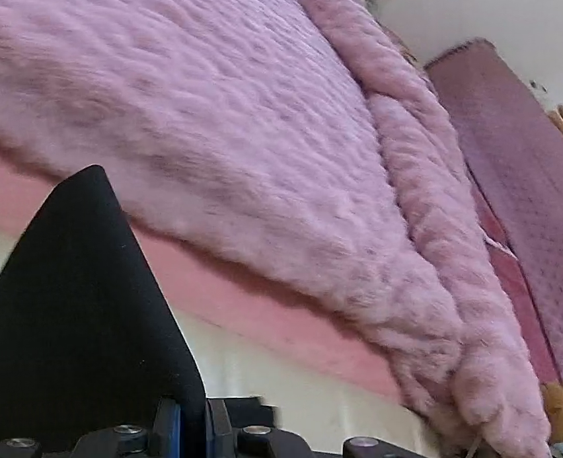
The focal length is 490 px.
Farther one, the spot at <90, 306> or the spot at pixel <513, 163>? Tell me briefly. It's the spot at pixel <513, 163>.
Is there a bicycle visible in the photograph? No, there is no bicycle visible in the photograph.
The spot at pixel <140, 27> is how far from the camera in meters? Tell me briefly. The camera is 0.515 m from the spot at pixel <140, 27>.
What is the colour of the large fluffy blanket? The large fluffy blanket is pink.
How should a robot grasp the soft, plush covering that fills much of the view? It should pinch a fold of the fabric gently but firmly and lift slowly, so that the material neither slips nor snags.
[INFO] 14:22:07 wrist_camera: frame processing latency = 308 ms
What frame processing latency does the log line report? The log line reports a frame processing latency of 308 ms.
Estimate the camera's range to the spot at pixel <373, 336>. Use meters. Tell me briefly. Somewhere near 0.656 m.
